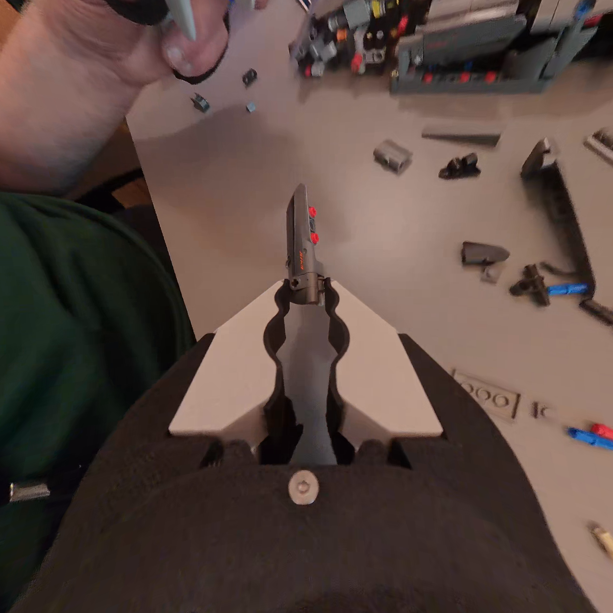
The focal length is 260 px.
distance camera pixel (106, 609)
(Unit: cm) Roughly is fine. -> 4cm.
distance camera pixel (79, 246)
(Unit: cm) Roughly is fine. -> 20cm.
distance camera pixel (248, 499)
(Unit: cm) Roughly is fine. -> 5cm.
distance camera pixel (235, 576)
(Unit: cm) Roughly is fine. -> 4cm.
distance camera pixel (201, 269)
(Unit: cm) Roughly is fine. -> 22cm.
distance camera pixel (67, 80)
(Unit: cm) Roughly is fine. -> 21cm.
